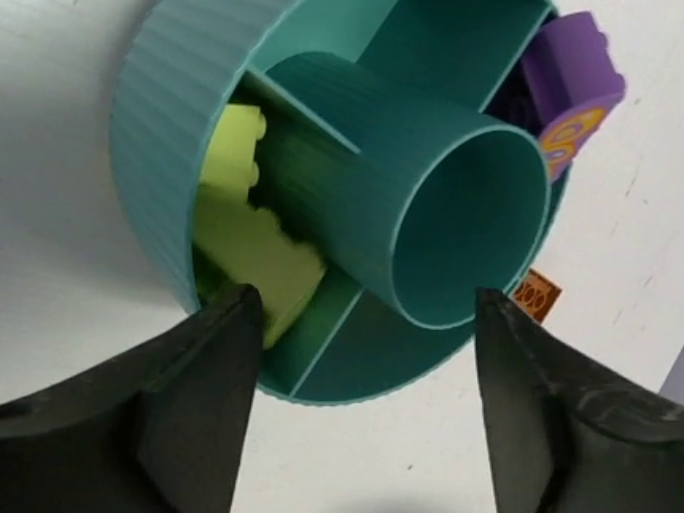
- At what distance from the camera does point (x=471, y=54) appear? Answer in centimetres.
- 19.8 centimetres.
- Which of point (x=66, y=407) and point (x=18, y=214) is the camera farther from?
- Point (x=18, y=214).
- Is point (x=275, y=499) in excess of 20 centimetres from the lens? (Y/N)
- Y.
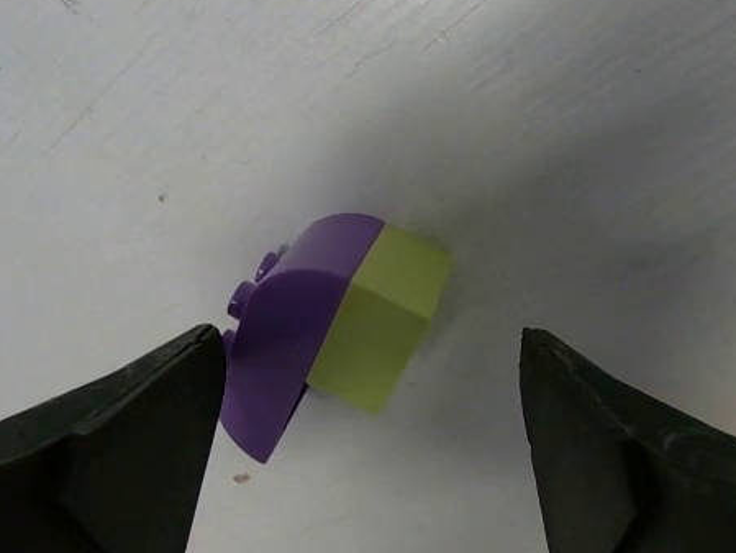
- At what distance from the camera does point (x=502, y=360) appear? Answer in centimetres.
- 17.3 centimetres.
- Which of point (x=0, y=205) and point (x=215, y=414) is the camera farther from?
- Point (x=0, y=205).
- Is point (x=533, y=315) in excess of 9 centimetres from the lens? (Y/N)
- Y.
